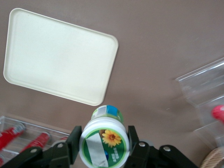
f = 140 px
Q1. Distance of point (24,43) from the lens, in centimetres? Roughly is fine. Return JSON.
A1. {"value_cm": 48}

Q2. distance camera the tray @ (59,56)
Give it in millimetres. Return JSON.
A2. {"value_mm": 490}

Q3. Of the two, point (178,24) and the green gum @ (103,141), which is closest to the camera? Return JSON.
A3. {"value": "green gum @ (103,141)"}

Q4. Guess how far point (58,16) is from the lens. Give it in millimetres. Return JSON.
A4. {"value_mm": 461}

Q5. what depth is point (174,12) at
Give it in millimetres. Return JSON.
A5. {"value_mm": 458}

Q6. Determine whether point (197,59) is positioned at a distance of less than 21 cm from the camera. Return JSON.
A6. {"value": false}

